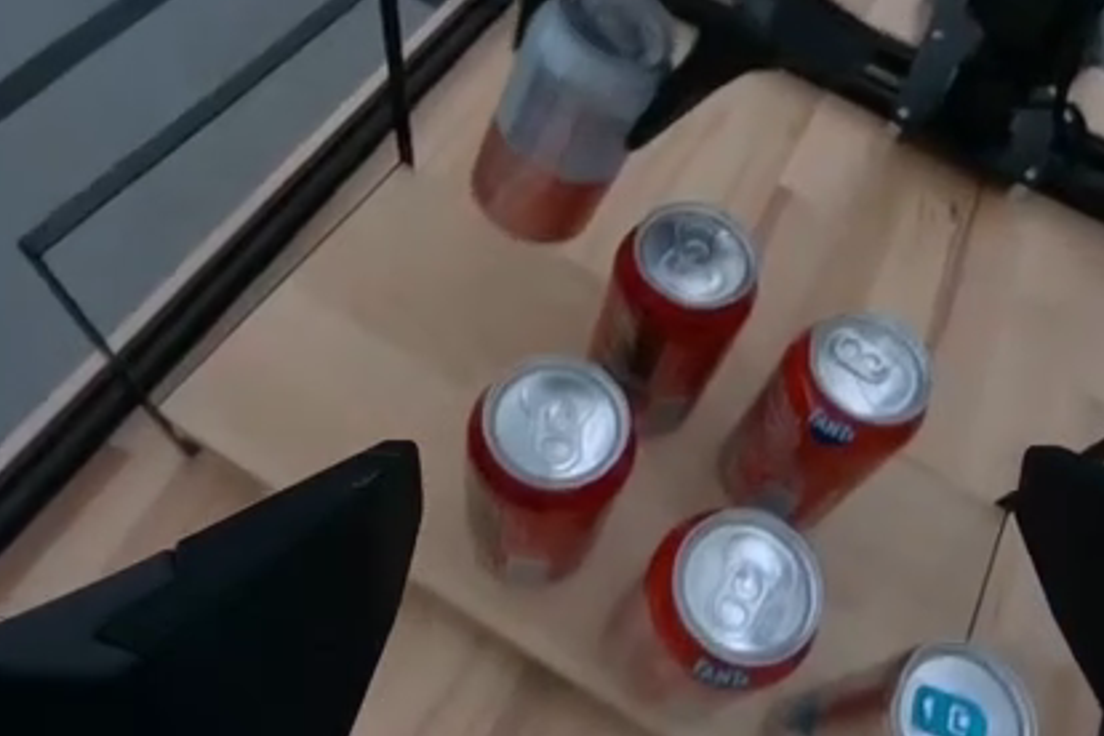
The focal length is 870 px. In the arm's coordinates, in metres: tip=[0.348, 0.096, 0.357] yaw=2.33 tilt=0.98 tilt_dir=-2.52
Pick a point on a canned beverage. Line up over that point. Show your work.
Canned beverage: at (566, 105)
Going straight down, the gripper lands: below the image
Offset right in the image ≈ -0.018 m
Offset up in the image ≈ 0.242 m
Image right, in the arm's axes = (cos(yaw), sin(yaw)) = (cos(2.33), sin(2.33)) = (-0.688, 0.725)
Image up, in the arm's axes = (-sin(yaw), cos(yaw)) = (-0.725, -0.688)
Move = offset right × image right + offset up × image up = -0.018 × (-0.688, 0.725) + 0.242 × (-0.725, -0.688) = (-0.163, -0.180) m
New position = tip + move = (0.348, 0.096) + (-0.163, -0.180) = (0.185, -0.084) m
Distance to move = √((-0.163)² + (-0.180)²) = 0.243 m
Lined up to begin with (within 0.02 m)? 0.243 ≥ 0.02, so no
